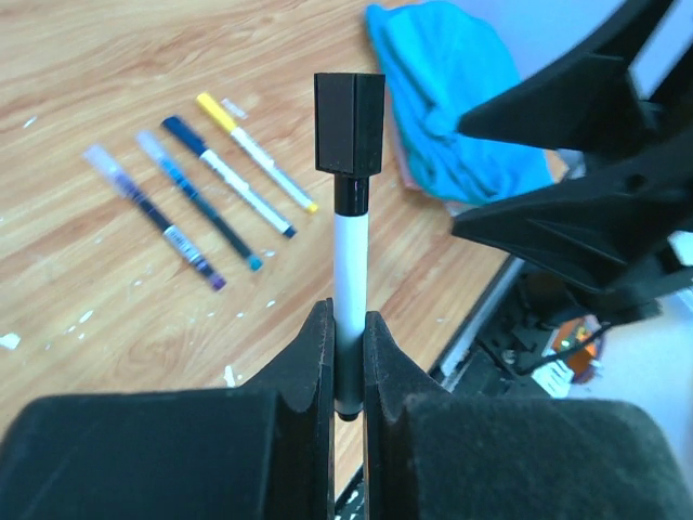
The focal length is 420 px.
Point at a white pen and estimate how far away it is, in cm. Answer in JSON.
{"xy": [179, 129], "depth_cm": 34.4}
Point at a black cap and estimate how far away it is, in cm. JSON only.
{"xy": [350, 100], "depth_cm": 9.2}
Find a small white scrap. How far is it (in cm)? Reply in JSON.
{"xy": [11, 340], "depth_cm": 25.2}
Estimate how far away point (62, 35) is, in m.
0.338
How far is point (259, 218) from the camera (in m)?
0.357
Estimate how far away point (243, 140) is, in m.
0.368
